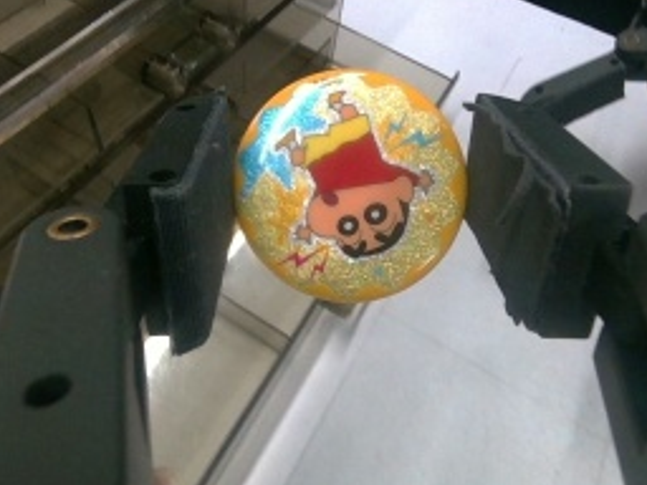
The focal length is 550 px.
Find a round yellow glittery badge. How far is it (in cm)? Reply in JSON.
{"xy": [347, 162], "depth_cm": 9.3}
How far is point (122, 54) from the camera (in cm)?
14.6
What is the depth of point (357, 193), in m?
0.092
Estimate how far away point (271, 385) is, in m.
0.181
